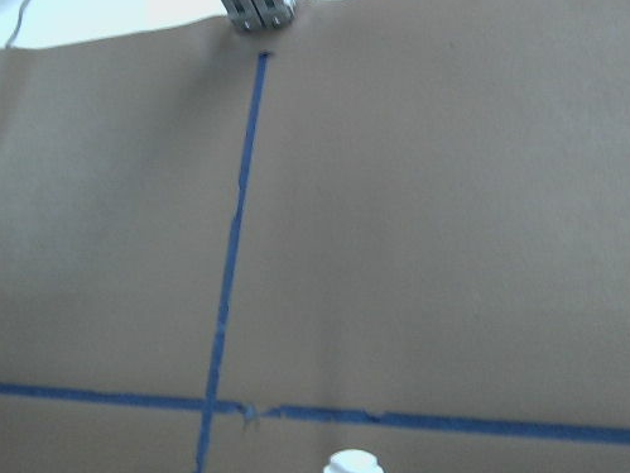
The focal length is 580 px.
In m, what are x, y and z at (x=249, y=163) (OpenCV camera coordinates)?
(-0.064, -0.071, 0.566)

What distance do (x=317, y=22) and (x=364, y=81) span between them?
3.93 inches

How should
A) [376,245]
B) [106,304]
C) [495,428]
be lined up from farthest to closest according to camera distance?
[106,304], [376,245], [495,428]

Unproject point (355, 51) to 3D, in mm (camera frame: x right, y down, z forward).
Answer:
(41, -187, 587)

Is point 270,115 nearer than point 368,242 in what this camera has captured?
No

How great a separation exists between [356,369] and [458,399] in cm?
7.7

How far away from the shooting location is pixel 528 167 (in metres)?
0.48

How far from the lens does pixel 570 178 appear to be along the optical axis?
0.47 m

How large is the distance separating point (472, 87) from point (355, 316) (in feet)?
0.77

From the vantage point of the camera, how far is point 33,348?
544 millimetres

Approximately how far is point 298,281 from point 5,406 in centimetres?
29.1

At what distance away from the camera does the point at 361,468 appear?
152 mm

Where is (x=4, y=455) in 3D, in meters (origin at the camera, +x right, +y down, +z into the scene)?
(-0.269, 0.190, 0.501)

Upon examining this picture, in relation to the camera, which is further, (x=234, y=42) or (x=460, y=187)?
(x=234, y=42)

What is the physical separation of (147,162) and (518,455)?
0.44 m

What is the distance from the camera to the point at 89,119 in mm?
661

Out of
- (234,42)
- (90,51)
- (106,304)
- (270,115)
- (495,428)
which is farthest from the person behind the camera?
(90,51)

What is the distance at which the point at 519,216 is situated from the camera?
0.47m

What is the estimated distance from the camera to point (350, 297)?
1.558ft

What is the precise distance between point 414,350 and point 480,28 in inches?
12.47

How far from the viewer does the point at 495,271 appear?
45.1 cm

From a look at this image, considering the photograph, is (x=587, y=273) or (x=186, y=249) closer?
(x=587, y=273)

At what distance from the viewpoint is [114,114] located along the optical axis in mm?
653
